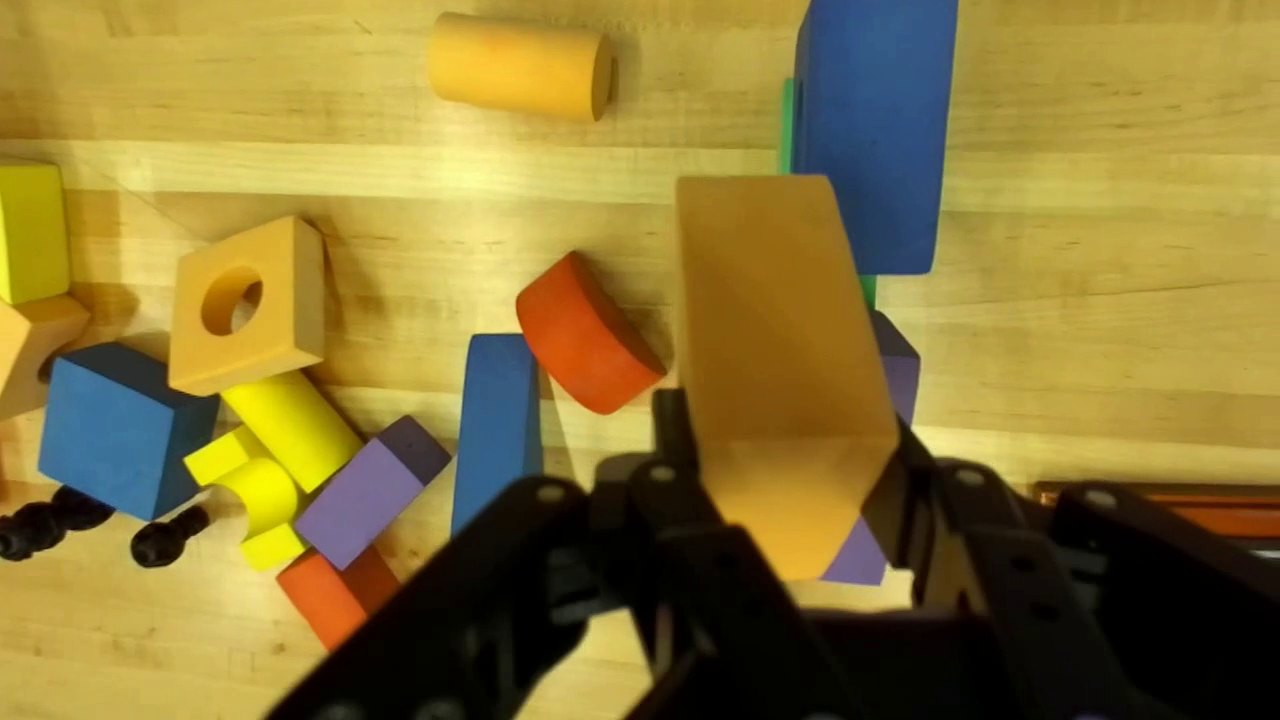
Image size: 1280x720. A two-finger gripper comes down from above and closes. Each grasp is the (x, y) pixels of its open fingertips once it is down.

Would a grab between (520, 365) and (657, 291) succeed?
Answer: Yes

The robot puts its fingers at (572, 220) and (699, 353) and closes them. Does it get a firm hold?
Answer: No

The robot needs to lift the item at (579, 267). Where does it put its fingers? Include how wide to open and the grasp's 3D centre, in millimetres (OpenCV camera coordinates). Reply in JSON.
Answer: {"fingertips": [[516, 363], [667, 299]], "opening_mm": 86, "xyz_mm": [-26, -14, 369]}

